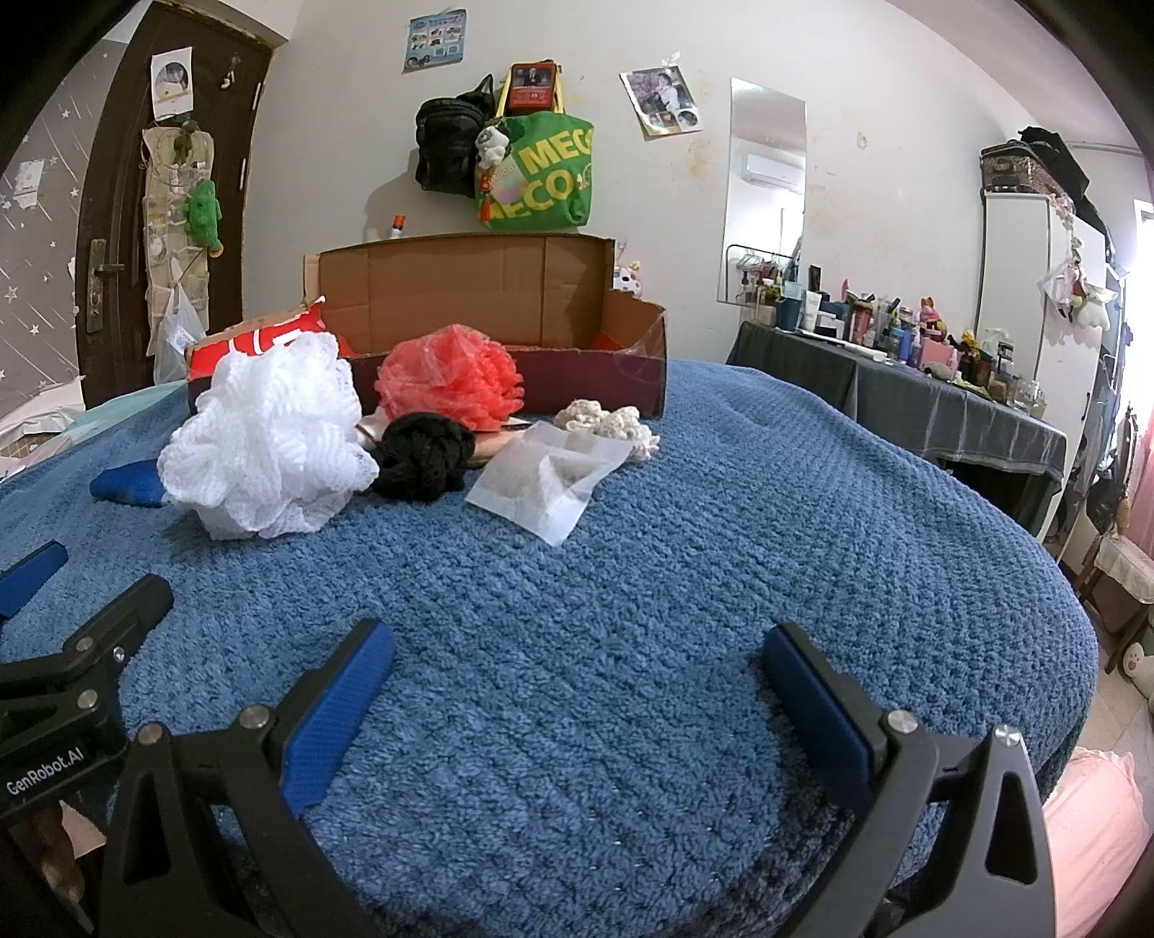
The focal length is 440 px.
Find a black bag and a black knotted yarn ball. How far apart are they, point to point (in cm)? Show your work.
Black bag: pixel (448, 145), depth ≈ 89.6 cm
Black knotted yarn ball: pixel (426, 459), depth ≈ 16.6 cm
Offset across the image ≈ 101.8 cm
Depth offset = 89.6 − 16.6 = 73.0 cm
Total distance = √(offset across the image² + depth offset²) = √(101.8² + 73.0²) = 125.3 cm
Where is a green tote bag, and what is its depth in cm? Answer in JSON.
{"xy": [538, 177], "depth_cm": 98.2}
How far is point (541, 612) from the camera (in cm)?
11.9
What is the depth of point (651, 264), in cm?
125.6
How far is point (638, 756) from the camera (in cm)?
7.9
